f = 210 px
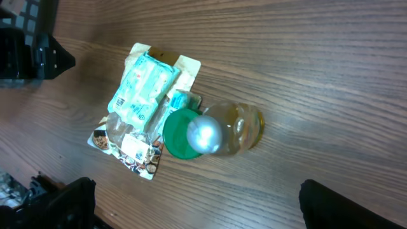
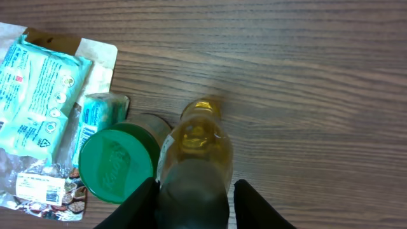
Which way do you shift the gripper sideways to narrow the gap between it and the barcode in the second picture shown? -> left
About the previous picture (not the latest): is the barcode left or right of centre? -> left
